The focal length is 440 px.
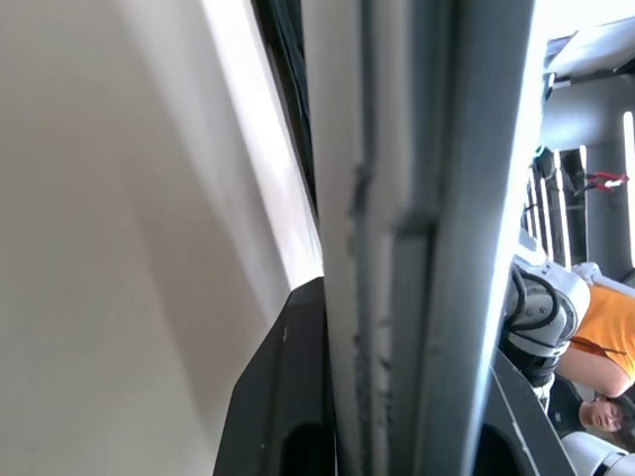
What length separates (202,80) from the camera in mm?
205

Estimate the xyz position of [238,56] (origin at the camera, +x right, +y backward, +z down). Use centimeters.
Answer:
(-4.6, -25.9, -10.6)

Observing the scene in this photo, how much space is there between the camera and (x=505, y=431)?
0.06 meters

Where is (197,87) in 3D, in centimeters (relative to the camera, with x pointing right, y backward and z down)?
(-5.3, -19.6, -6.6)

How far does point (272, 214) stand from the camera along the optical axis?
261mm

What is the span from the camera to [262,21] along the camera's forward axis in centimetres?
31.7

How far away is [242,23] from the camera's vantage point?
0.28 meters

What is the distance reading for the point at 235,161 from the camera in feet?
0.73

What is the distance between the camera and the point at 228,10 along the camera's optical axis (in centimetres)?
25.5

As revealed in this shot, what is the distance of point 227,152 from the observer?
0.21 metres

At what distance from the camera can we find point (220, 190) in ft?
0.64
